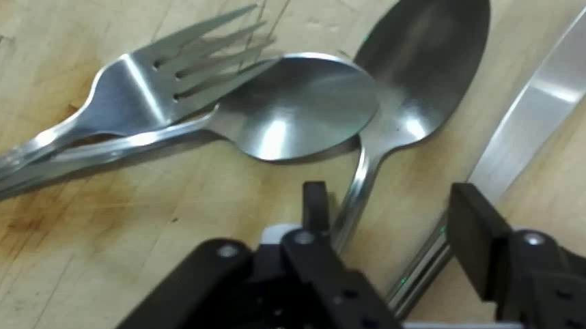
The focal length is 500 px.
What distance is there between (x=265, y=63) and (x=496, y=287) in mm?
99

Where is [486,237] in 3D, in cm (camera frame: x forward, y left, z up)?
(13.4, -5.2, -1.9)

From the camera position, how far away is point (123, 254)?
182 millimetres

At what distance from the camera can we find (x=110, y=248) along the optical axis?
0.18 m

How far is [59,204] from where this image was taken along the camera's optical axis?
6.87 inches

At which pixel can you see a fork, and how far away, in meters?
(128, 97), 0.159 meters

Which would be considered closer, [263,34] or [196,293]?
[196,293]

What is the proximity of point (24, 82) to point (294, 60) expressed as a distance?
0.09 m

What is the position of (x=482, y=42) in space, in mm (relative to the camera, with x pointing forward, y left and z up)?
(176, -67, 43)

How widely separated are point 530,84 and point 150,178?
144 millimetres

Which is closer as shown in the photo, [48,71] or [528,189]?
[48,71]

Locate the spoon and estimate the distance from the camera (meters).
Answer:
[427,48], 0.173 meters

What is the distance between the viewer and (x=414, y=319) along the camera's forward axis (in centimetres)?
20.7

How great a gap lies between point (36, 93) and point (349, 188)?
0.11m

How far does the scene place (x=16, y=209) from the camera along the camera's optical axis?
0.566 feet

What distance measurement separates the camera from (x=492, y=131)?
19.2 centimetres

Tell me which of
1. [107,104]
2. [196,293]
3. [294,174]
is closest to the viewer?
[196,293]

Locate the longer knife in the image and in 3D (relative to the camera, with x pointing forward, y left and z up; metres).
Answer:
(578, 62), at (0.189, -0.108, 0.039)

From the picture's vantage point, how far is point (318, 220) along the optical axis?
0.454ft

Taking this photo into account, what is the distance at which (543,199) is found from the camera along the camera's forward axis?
202mm
